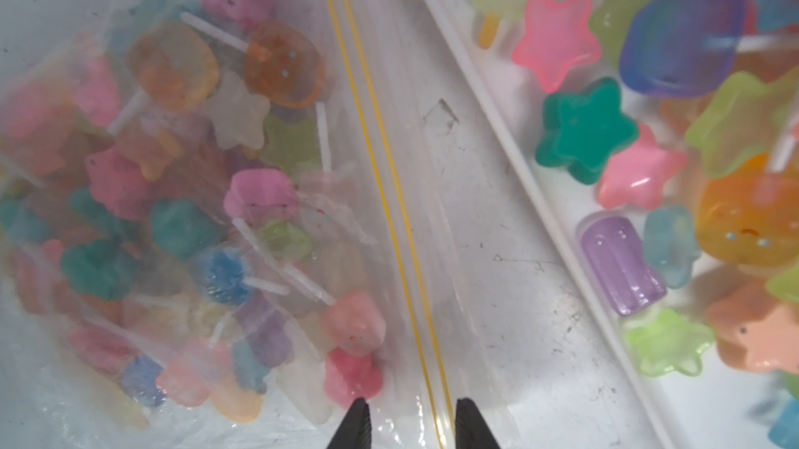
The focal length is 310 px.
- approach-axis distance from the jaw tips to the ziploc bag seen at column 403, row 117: 4 centimetres
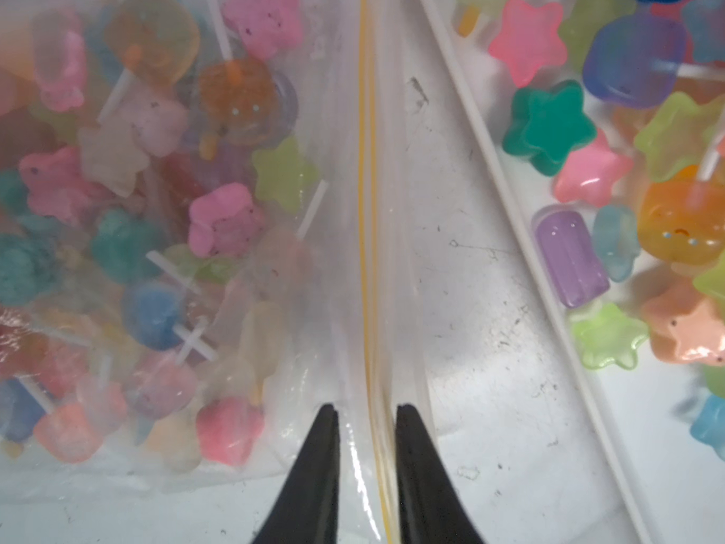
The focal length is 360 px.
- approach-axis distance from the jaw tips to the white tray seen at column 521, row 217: 4 centimetres
